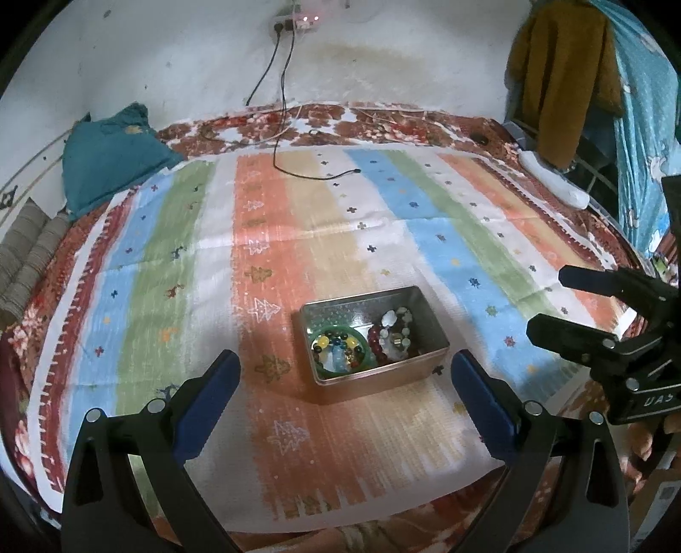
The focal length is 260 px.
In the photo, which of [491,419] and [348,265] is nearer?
[491,419]

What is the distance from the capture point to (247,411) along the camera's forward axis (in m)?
0.237

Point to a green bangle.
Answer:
[340,346]

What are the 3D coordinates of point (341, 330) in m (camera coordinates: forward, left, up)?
(0.313, 0.004, -0.060)

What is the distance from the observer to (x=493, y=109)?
103.5 centimetres

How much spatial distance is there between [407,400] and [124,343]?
382 mm

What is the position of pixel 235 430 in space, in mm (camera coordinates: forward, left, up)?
(219, 113, -154)

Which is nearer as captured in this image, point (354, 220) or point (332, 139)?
point (354, 220)

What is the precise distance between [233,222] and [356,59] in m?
0.897

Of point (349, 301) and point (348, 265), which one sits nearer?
point (349, 301)

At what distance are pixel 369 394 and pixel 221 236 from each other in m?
0.351

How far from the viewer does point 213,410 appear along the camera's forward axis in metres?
0.083

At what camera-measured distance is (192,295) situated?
0.332 meters

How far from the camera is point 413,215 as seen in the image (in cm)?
51.2

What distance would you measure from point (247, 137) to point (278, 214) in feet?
1.561

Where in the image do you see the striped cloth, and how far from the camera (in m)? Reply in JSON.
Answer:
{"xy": [298, 220], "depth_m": 0.471}

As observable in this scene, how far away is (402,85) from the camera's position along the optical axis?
90.5cm

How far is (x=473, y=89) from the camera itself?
0.945m

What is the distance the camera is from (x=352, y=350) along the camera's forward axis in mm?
305
